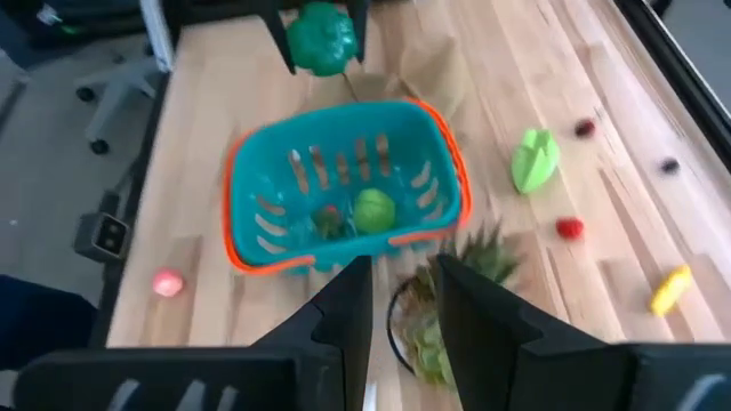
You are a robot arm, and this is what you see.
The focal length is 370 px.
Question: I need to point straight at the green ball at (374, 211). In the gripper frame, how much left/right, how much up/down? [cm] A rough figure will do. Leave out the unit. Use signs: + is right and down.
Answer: -1, 9

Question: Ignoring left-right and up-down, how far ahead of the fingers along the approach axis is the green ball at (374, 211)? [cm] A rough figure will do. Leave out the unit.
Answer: 27

